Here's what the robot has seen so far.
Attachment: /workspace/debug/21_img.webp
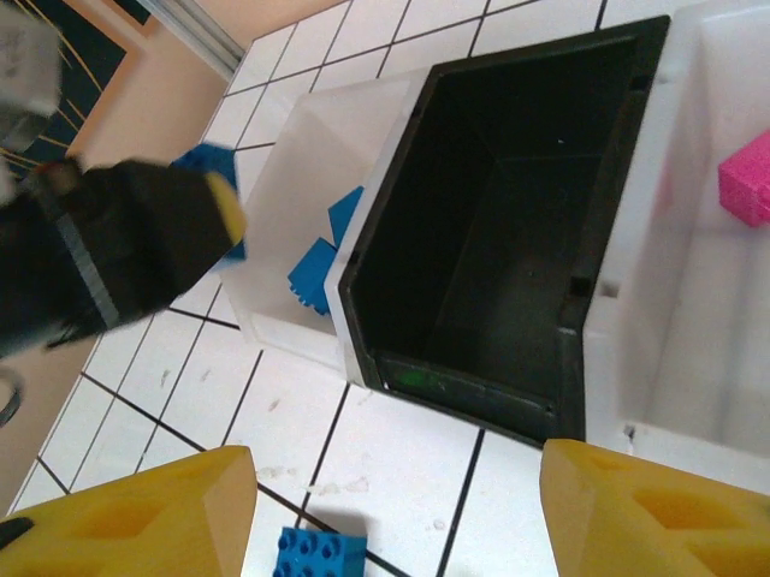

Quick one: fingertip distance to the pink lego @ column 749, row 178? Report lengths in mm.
Approximately 190 millimeters.

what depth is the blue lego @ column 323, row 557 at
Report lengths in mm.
Approximately 246 millimeters.

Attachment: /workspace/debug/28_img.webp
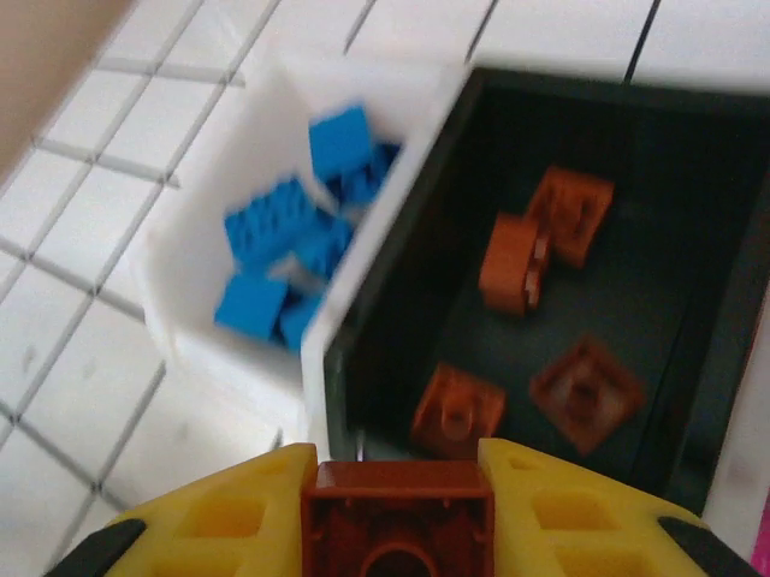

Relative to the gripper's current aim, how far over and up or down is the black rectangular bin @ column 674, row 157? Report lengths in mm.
I'd say 110 millimeters to the right and 38 millimeters up.

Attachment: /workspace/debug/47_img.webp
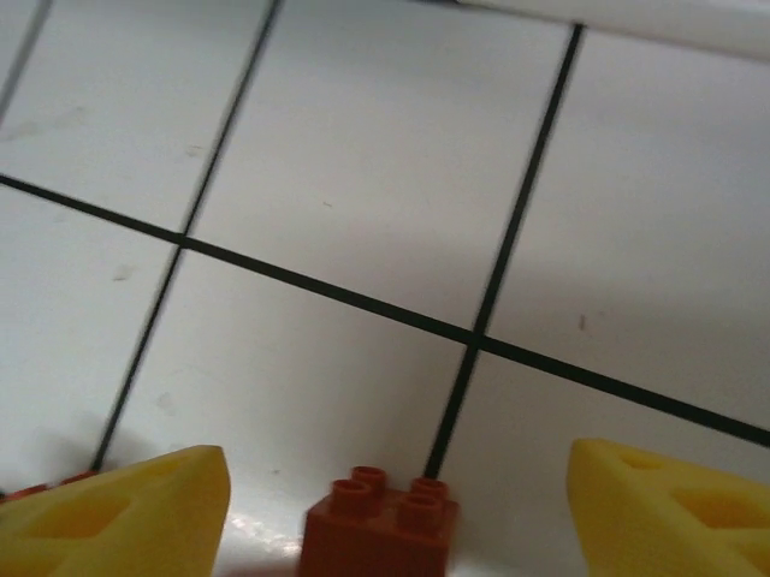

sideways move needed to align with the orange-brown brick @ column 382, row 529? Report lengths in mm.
Roughly 3 millimeters to the left for the orange-brown brick @ column 382, row 529.

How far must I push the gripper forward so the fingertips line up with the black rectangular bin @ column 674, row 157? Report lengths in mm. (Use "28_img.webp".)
Approx. 121 millimeters.

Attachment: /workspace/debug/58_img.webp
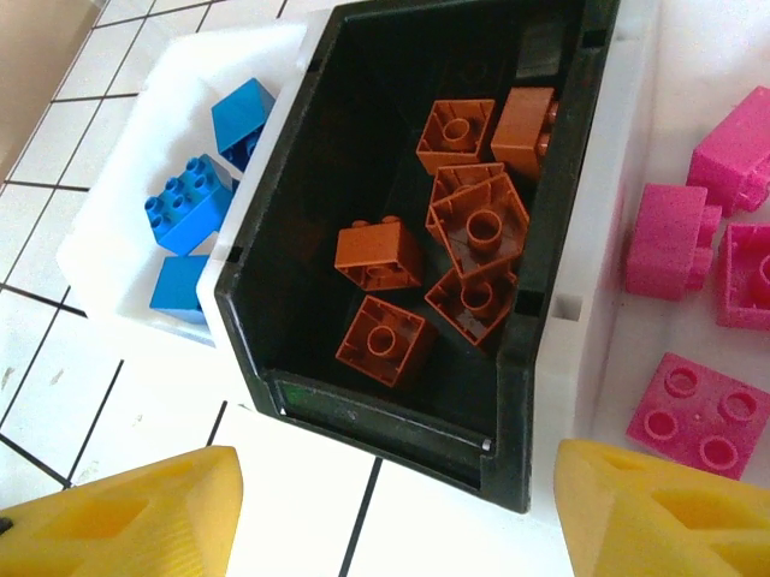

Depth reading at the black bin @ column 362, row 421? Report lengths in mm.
Maybe 175 millimeters.

